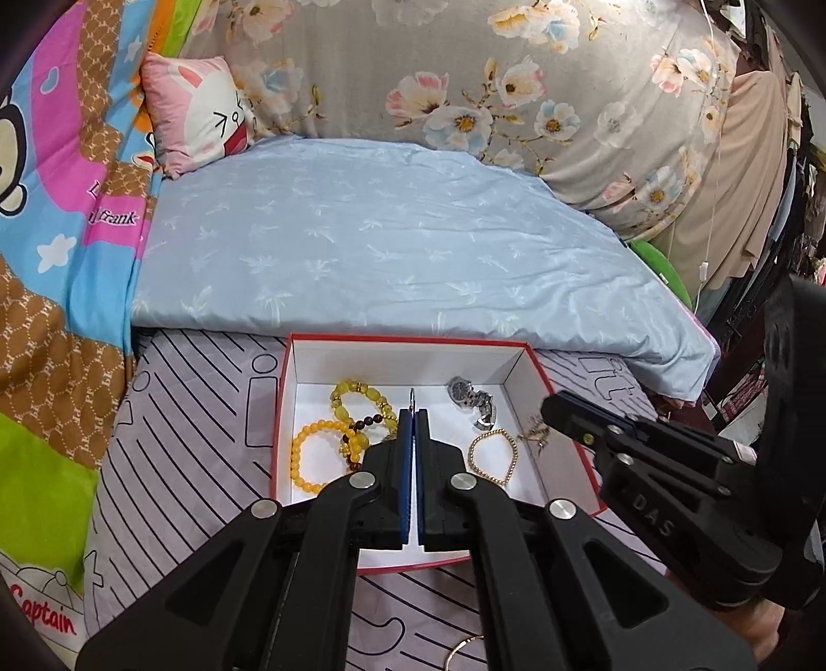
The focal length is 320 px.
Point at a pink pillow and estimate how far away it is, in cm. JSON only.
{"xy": [199, 110], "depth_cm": 47.6}
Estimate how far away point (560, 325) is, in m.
0.41
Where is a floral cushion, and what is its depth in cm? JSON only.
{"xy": [490, 82], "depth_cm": 72.9}
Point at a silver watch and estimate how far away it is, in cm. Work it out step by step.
Position in the image: (473, 399)
Edges: (453, 378), (495, 424)
Size in the image = √((495 − 453)² + (424 − 378)²) = 62 px
Actual size ≈ 6.3 cm
Distance from the camera = focal length × actual size / size in the image = 320 × 6.3 / 62 = 32.5 cm
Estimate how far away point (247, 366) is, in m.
0.28
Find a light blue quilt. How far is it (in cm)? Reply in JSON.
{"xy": [386, 242], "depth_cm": 45.1}
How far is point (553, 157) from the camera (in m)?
0.94
